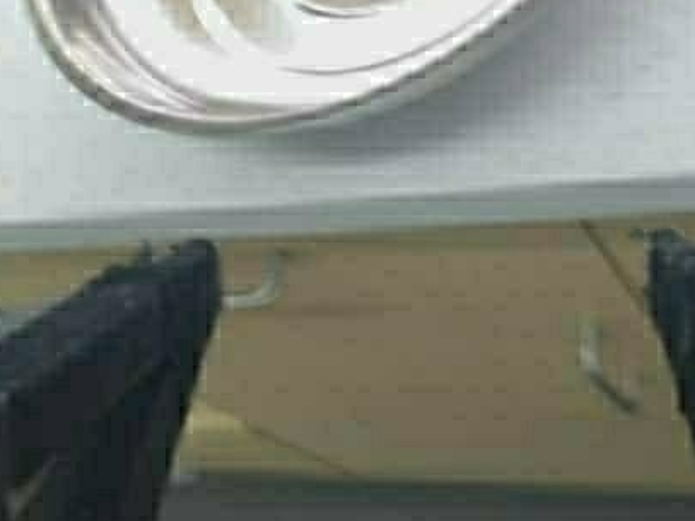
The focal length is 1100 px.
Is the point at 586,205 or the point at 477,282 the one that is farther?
the point at 477,282

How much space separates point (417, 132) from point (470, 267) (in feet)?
0.457

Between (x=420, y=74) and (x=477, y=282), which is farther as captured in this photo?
(x=477, y=282)

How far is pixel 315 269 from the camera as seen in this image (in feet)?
1.846

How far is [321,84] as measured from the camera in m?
0.446

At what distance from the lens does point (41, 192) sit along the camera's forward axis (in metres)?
0.500

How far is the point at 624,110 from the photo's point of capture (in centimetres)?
37.8

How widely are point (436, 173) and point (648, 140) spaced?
0.262 feet

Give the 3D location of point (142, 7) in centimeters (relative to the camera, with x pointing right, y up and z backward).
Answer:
(-9.4, 11.7, -51.4)

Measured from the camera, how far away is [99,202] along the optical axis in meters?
0.481

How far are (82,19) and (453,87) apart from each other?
0.173 metres

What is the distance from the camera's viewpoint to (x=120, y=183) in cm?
47.9

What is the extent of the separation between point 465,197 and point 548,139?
0.037m

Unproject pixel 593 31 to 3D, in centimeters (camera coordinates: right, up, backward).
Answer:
(9.1, 8.5, -39.6)

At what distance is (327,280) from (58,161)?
0.149 meters

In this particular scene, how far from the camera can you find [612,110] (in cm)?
38.0

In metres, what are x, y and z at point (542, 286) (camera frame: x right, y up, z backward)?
(0.099, -0.013, -0.552)

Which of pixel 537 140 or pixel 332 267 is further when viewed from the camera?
pixel 332 267

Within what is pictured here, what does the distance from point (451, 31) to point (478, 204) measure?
0.075 m

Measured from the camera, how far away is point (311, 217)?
1.433 feet

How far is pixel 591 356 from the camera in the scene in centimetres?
64.4
